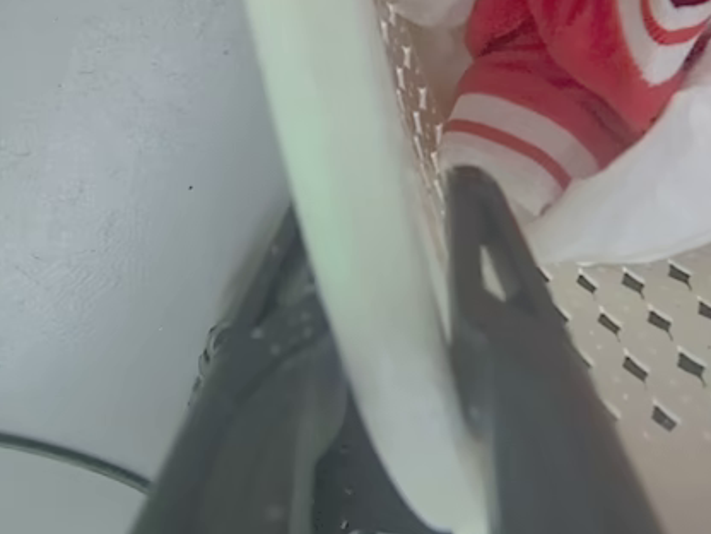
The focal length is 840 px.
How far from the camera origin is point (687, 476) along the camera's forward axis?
0.561 feet

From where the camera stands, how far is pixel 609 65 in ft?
0.611

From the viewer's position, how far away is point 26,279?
0.308m

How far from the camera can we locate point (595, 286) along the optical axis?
0.216 meters
